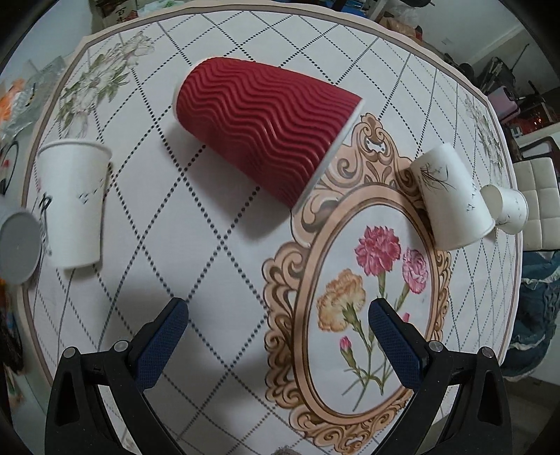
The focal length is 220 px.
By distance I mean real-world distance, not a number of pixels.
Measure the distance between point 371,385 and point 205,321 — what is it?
0.183 metres

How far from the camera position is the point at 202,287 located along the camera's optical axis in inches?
6.14

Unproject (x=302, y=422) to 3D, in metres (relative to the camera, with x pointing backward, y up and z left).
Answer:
(-0.162, -0.192, -0.025)

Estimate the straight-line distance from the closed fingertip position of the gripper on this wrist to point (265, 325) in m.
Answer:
0.048

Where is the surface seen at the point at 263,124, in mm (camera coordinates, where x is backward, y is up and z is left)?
(-96, 56, 8)

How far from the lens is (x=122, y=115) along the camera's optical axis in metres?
0.147

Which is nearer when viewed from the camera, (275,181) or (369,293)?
(275,181)

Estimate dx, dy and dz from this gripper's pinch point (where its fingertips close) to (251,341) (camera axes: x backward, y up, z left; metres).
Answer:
(-0.031, -0.047, 0.023)

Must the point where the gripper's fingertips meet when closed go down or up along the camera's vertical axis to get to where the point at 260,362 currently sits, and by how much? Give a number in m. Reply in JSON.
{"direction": "down", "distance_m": 0.068}

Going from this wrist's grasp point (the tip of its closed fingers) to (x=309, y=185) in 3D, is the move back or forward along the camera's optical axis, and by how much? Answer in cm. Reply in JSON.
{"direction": "back", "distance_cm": 2.9}

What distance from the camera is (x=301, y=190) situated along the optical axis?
0.342 feet

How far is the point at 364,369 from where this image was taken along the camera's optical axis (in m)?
0.174

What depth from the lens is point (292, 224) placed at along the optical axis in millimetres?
168

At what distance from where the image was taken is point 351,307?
0.569 feet

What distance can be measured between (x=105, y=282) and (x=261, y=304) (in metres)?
0.142

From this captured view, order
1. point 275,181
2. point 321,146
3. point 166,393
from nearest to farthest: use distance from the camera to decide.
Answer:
point 321,146 → point 275,181 → point 166,393

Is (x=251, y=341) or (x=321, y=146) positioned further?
(x=251, y=341)

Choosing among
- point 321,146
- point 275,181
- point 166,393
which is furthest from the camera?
point 166,393

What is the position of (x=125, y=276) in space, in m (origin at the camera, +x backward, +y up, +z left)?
(-0.146, -0.033, 0.128)

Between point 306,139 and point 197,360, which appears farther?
point 197,360

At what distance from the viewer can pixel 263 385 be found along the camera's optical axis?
15.9 cm

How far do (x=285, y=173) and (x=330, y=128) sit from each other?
0.103ft

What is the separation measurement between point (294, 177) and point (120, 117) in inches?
7.66

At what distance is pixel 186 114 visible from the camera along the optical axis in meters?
0.113

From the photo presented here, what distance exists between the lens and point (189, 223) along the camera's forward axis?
0.157 meters
